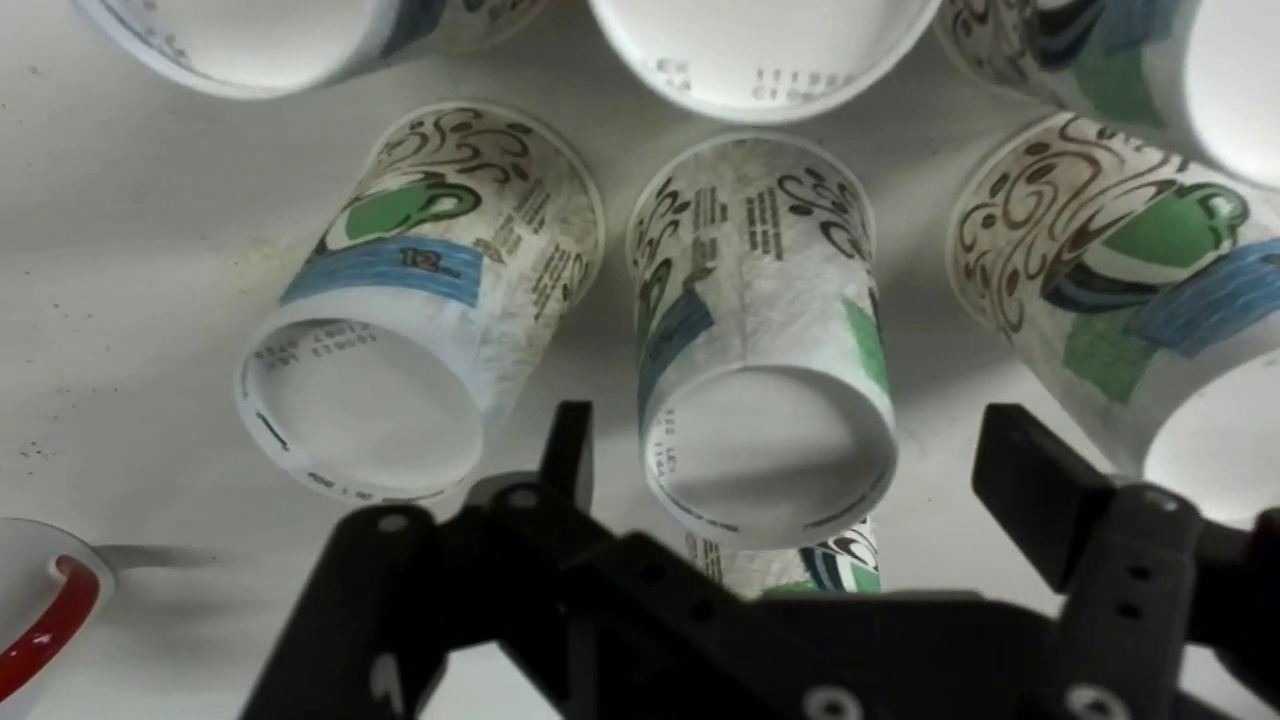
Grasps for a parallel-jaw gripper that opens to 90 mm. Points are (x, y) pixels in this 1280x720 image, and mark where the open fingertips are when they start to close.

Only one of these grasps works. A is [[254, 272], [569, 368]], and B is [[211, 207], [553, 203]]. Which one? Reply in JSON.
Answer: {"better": "A", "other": "slips"}

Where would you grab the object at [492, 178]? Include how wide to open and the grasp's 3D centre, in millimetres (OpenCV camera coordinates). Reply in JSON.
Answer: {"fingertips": [[251, 319], [564, 327]], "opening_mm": 85, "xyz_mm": [-64, -10, 196]}

